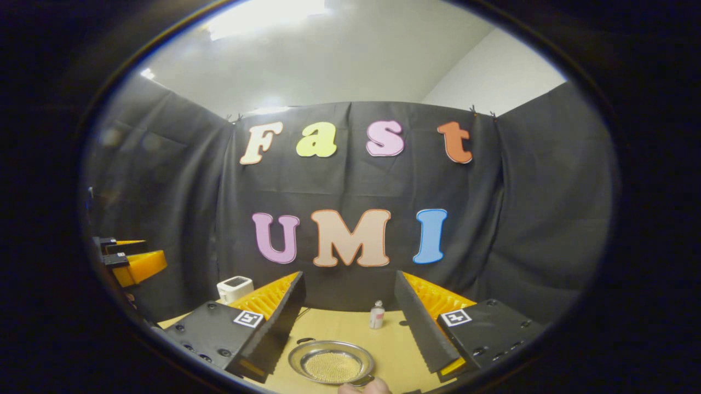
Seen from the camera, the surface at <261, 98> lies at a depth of 1881 mm.
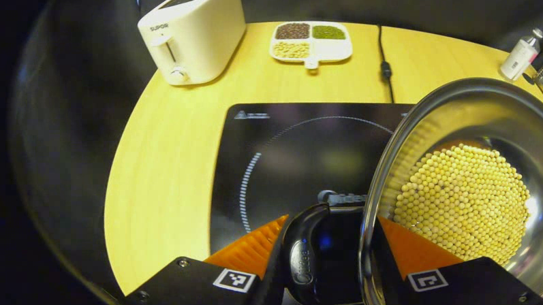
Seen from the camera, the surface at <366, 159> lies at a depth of 208 mm.
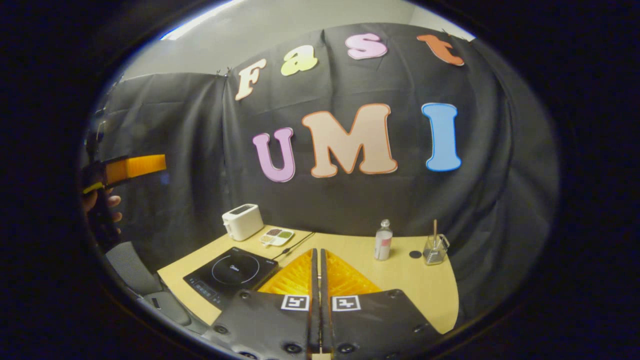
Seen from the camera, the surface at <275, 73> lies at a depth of 661 mm.
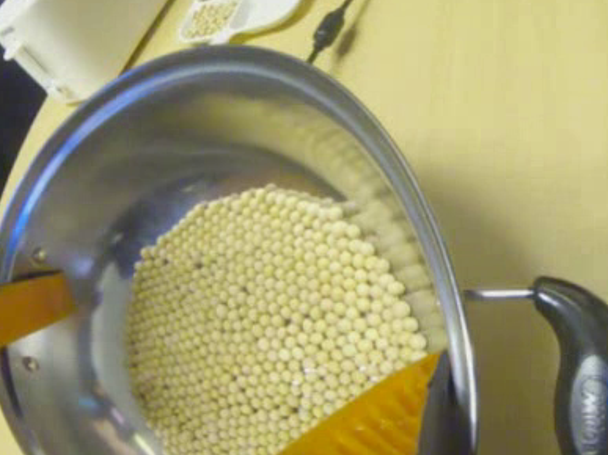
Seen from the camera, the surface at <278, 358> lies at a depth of 226 mm.
